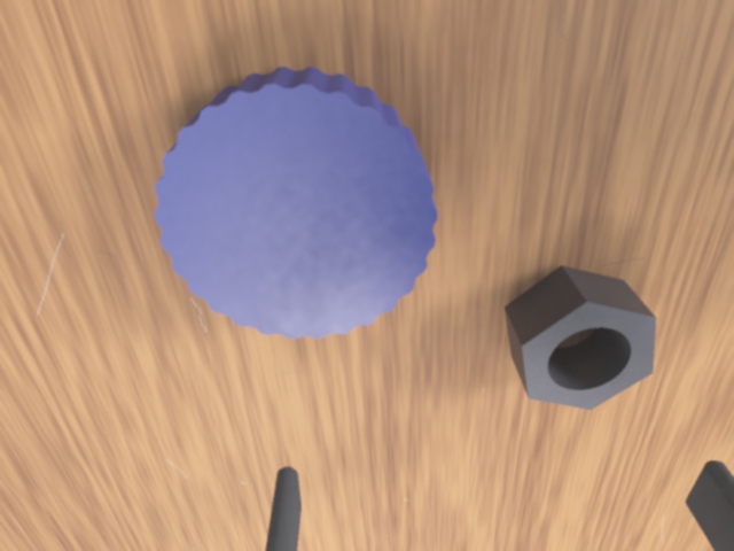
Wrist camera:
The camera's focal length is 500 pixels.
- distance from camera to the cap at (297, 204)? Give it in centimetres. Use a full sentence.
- Seen from the camera, the cap at (297, 204) lies at a depth of 10.2 cm.
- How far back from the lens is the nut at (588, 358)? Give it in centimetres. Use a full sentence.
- Relative to the camera, the nut at (588, 358) sits at a depth of 14.0 cm.
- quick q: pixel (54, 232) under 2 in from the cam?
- No
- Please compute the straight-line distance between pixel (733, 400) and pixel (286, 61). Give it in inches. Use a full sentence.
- Between pixel (733, 400) and pixel (286, 61), the distance is 6.6 in.
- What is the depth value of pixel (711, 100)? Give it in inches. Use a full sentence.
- The z-distance from the camera to pixel (711, 100) is 4.3 in.
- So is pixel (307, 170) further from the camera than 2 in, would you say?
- Yes
